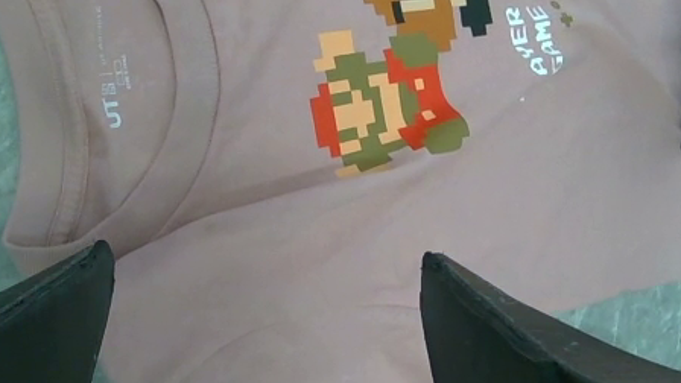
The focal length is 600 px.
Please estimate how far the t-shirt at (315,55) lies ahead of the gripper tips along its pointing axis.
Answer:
around 7.2 inches
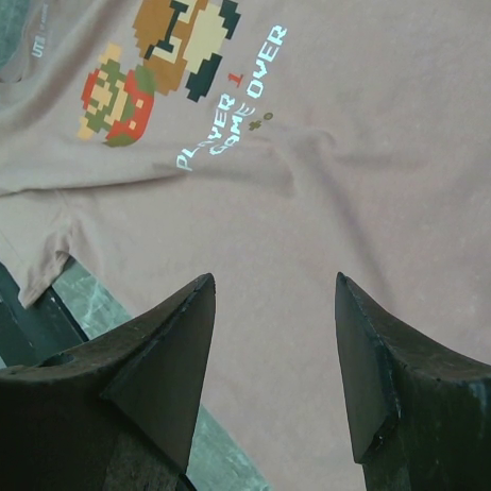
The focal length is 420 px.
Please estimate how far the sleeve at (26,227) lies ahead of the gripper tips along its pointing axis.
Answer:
around 8.3 inches
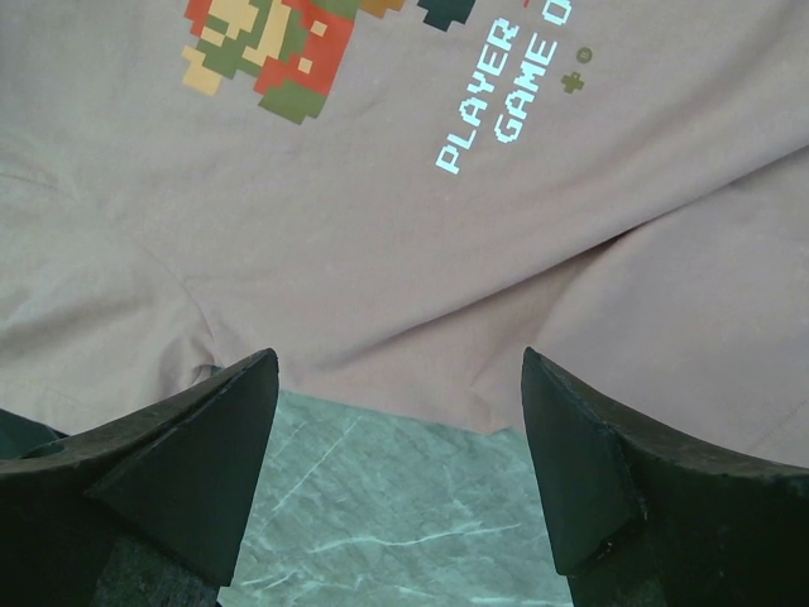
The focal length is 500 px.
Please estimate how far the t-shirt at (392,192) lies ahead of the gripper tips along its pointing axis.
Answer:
around 5.3 inches
